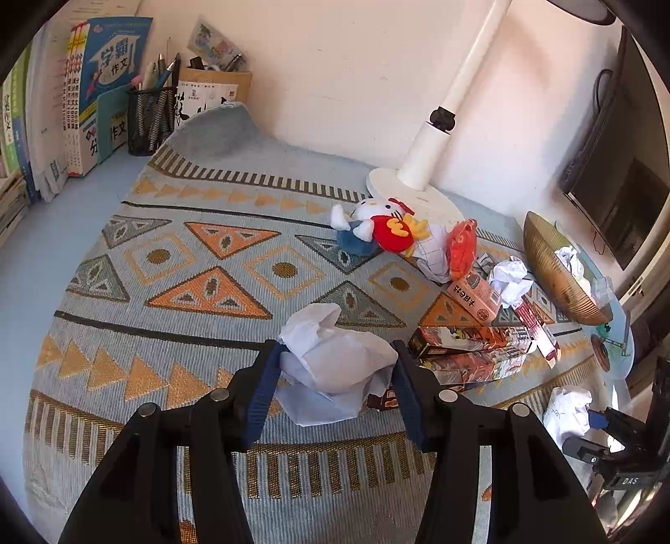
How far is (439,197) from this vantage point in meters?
0.37

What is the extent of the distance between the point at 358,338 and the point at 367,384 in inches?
0.79

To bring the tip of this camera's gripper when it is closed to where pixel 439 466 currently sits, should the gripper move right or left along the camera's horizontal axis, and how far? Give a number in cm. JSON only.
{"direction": "right", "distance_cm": 2.6}

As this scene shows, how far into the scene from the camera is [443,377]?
0.15 meters

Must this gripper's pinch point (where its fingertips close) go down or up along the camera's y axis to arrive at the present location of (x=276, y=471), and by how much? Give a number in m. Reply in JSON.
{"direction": "down", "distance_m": 0.061}

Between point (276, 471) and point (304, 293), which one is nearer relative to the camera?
point (276, 471)

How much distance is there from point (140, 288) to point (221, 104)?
213 mm

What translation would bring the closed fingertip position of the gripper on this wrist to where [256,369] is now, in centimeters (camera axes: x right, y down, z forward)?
(-2.7, -0.2, -4.4)

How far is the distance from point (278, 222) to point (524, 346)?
0.913ft

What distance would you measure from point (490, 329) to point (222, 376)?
21.2 cm

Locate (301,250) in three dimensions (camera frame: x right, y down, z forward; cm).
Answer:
(-2.6, -2.4, 21.4)

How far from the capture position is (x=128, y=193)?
0.19 meters

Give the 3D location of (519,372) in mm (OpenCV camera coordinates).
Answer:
(185, 93, 193)

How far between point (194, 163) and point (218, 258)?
16.3 centimetres

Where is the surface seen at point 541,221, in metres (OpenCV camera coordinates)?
(0.439, -0.122, 0.399)

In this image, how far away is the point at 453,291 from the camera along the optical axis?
0.759 ft

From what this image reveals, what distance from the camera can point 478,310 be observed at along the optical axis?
0.22 metres

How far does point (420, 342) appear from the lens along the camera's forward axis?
0.17m

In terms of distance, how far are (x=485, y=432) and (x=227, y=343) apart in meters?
0.14

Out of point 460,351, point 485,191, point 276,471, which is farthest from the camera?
point 485,191

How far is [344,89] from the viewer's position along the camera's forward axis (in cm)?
30.2

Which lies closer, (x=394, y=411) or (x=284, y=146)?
(x=394, y=411)

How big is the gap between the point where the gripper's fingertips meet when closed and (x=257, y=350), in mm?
47

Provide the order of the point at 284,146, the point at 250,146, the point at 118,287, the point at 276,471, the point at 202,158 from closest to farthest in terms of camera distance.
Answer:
the point at 276,471 → the point at 118,287 → the point at 202,158 → the point at 250,146 → the point at 284,146

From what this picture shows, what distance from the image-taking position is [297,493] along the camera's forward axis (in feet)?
0.31

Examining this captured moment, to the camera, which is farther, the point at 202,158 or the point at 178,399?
the point at 202,158

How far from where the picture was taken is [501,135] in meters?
0.35
